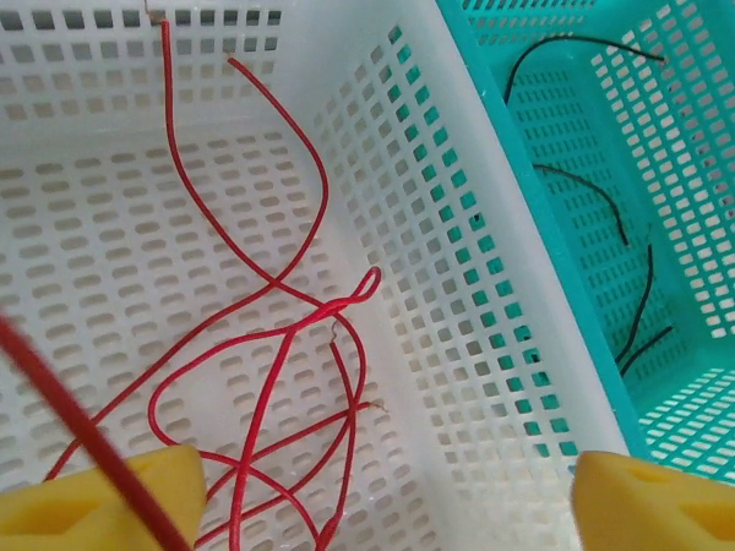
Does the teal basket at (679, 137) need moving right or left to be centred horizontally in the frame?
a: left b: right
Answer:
a
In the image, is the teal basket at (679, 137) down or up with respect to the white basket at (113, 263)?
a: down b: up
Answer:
b
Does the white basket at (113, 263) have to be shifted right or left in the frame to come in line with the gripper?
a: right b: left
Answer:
a
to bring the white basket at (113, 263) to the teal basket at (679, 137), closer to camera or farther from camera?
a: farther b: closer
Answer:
a
